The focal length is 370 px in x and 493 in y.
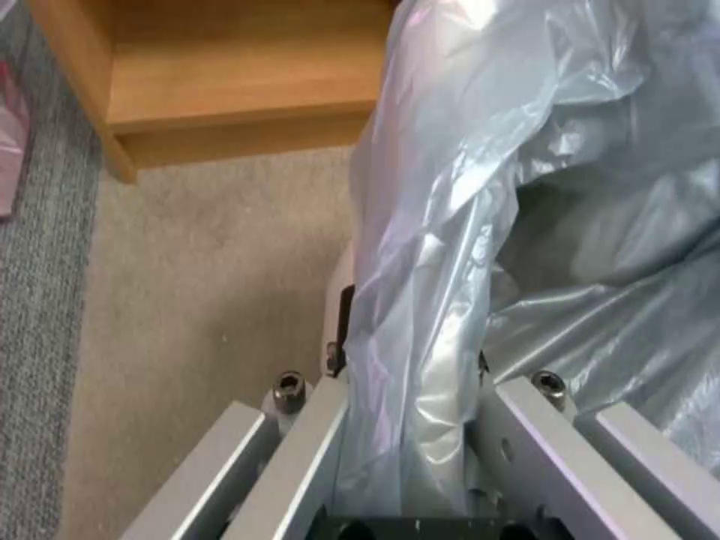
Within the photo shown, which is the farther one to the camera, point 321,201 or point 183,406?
point 321,201

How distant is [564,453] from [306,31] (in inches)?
18.75

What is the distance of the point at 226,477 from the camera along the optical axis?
7.4 cm

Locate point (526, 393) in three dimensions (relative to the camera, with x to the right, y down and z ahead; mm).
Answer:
(40, 22, 88)

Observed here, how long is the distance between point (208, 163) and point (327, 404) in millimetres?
425

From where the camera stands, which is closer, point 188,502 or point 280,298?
point 188,502

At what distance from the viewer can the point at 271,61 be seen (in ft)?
1.43

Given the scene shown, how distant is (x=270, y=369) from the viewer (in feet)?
1.23

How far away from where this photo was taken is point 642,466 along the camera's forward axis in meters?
0.07

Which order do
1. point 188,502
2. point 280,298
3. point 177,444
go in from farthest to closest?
point 280,298
point 177,444
point 188,502

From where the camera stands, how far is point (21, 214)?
15.97 inches

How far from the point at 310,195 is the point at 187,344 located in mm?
188

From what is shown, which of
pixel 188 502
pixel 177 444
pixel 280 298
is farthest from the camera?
pixel 280 298

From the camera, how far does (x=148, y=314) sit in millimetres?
382

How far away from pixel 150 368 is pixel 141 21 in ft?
1.01

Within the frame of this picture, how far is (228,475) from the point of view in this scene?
0.246ft

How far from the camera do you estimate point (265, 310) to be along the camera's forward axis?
39.7cm

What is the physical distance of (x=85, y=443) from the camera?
1.096 feet

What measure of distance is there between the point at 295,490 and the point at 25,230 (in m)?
0.49

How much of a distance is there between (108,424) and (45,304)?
12.6cm

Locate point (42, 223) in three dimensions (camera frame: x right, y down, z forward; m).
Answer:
(-0.354, -0.039, 0.406)

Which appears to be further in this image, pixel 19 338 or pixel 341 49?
pixel 341 49

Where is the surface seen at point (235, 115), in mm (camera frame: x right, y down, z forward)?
(-137, -127, 403)
